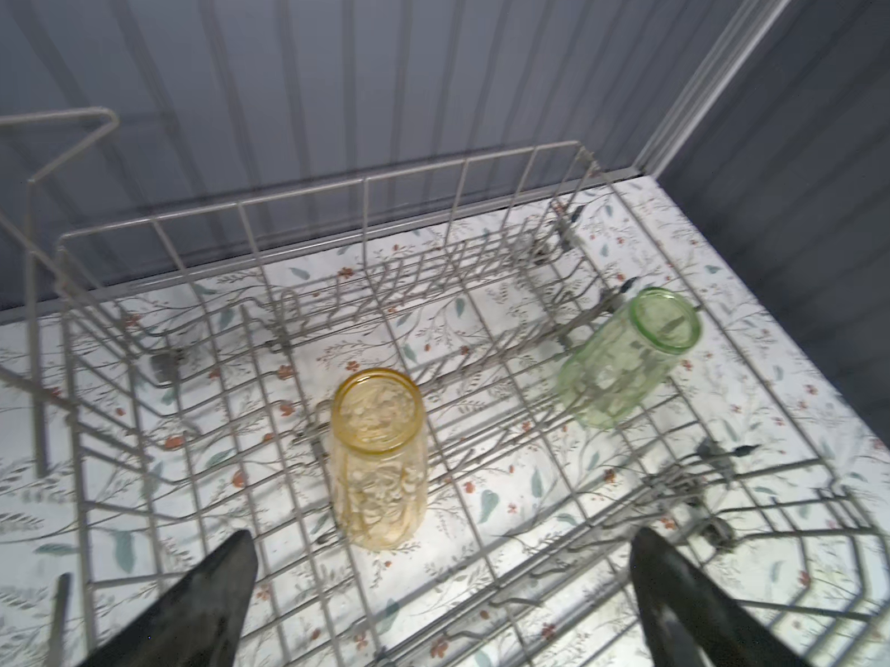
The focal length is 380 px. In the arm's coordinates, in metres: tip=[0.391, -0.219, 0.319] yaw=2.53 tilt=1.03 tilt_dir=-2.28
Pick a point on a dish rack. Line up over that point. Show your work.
Dish rack: at (194, 396)
Where the gripper would land: (391, 571)
Error right in the image ≈ -0.214 m
Error up in the image ≈ 0.144 m
Image right, in the arm's axes = (cos(yaw), sin(yaw)) = (cos(2.53), sin(2.53)) = (-0.819, 0.574)
Image up, in the arm's axes = (-sin(yaw), cos(yaw)) = (-0.574, -0.819)
Move = error right × image right + error up × image up = -0.214 × (-0.819, 0.574) + 0.144 × (-0.574, -0.819) = (0.093, -0.241) m
Target = tip + move = (0.391, -0.219) + (0.093, -0.241) = (0.484, -0.460) m
Length of the move = √(0.093² + (-0.241)²) = 0.258 m
Lined up before moving (within 0.02 m)? 0.258 ≥ 0.02, so no
